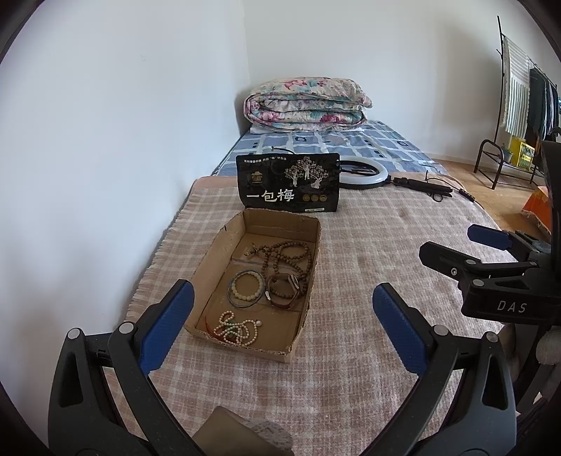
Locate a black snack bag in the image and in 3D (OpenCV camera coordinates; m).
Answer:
(288, 184), at (0.016, -0.084, 0.493)

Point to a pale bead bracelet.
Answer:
(246, 288)

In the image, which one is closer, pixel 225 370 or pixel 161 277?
pixel 225 370

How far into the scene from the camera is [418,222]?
1.512 ft

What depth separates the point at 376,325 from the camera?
279 millimetres

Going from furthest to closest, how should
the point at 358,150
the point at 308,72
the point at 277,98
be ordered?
the point at 308,72 → the point at 277,98 → the point at 358,150

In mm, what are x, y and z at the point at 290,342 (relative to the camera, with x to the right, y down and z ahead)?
(14, 172, 271)

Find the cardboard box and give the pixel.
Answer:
[285, 224]

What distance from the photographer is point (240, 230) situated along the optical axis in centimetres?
44.3

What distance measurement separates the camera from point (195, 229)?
493 mm

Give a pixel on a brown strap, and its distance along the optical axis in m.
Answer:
(282, 293), 0.340 m

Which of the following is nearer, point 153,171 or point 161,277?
point 161,277

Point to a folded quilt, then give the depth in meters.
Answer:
(306, 102), 1.081 meters

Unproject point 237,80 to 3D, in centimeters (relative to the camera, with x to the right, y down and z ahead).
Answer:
(-26.3, -84.5, 108.5)

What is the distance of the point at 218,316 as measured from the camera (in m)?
0.307

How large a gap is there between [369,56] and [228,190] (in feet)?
5.072

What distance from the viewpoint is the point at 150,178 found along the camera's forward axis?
1.430 ft

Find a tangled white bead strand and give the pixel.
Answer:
(235, 328)

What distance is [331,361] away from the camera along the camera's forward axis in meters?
0.248

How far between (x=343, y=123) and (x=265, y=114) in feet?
1.502

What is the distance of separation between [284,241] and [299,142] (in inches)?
28.41

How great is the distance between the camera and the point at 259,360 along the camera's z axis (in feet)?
0.839

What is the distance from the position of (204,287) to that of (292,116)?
1.079m
